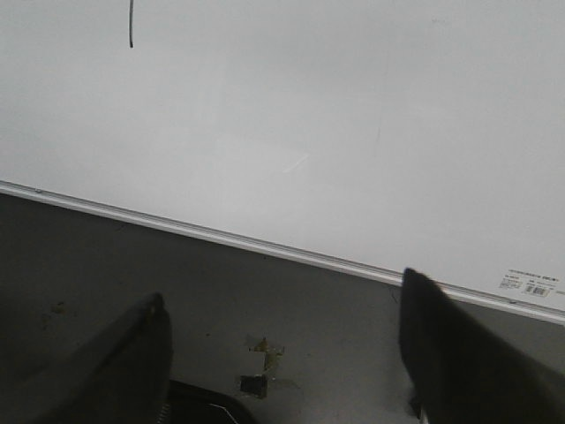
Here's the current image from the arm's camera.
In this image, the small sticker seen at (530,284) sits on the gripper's right.
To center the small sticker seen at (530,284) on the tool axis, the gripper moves 23.9 cm right and 15.5 cm down.
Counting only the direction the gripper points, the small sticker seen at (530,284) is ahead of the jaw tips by 27.7 cm.
